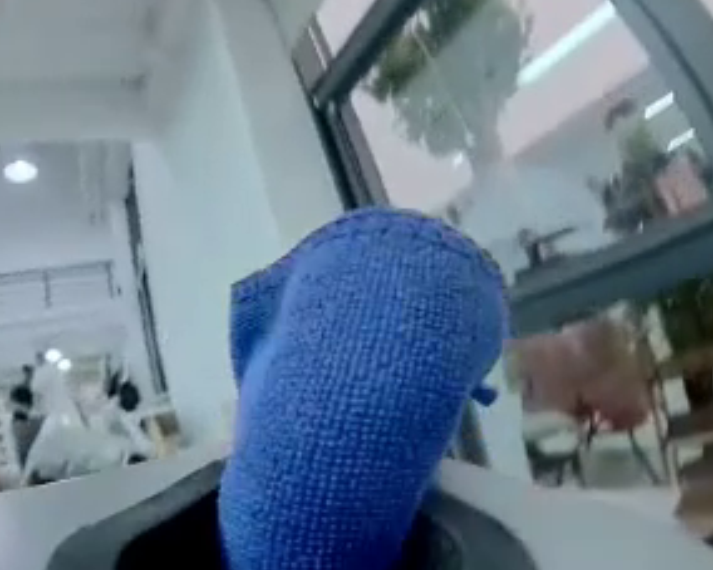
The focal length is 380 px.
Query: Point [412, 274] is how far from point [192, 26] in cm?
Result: About 180.9 centimetres
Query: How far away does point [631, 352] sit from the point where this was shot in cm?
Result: About 68.5 centimetres
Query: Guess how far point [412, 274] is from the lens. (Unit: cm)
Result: About 6.8 centimetres
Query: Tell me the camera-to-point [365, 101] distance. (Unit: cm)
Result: About 110.0 centimetres
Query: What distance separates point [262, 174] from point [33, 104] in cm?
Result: About 173.8 centimetres
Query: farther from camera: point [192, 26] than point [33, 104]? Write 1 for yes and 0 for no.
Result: 0
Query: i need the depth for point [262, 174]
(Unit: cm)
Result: About 101.5 centimetres
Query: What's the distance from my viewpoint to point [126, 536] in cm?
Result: About 5.4 centimetres
